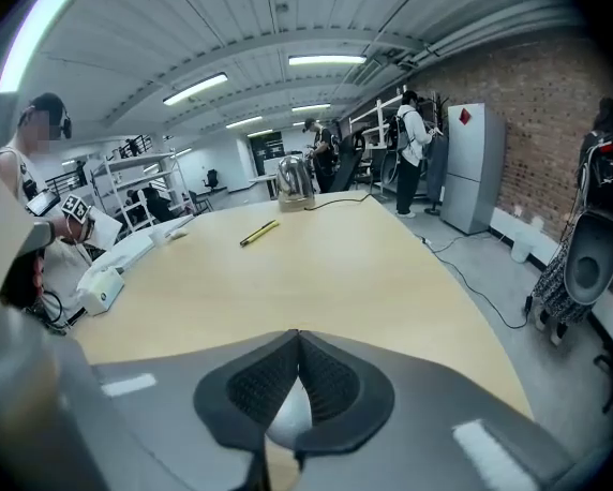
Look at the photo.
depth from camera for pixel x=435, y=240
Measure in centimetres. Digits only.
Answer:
158
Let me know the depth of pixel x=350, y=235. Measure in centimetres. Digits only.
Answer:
41
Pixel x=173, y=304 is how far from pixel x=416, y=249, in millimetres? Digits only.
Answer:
527
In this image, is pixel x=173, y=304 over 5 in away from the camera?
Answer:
yes
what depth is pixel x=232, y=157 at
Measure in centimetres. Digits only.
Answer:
488
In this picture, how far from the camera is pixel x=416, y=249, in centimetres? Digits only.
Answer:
31
